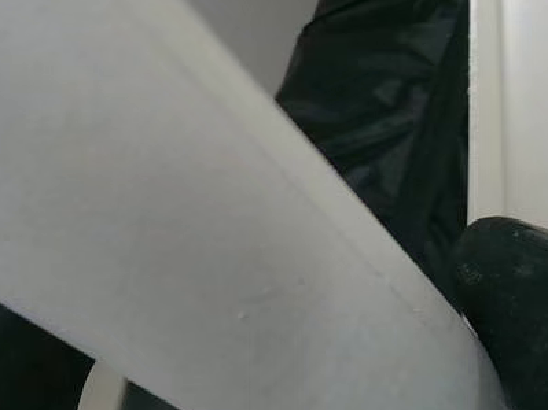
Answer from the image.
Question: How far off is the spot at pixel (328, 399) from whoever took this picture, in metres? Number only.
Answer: 0.069

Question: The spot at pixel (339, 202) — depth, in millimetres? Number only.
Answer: 67

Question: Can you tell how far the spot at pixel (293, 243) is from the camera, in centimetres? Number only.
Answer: 6.1

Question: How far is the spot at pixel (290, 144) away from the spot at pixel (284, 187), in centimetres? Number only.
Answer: 0.5

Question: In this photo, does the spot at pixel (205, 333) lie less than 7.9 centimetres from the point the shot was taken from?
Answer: Yep.

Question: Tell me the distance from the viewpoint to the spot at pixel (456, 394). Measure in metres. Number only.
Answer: 0.078

